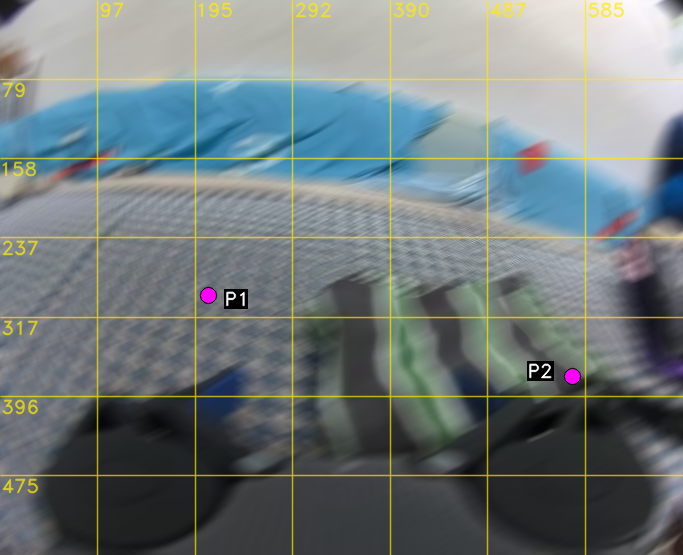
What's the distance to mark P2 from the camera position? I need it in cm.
~20.1 cm.

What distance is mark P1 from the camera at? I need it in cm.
~27.4 cm.

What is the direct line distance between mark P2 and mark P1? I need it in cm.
~32.2 cm.

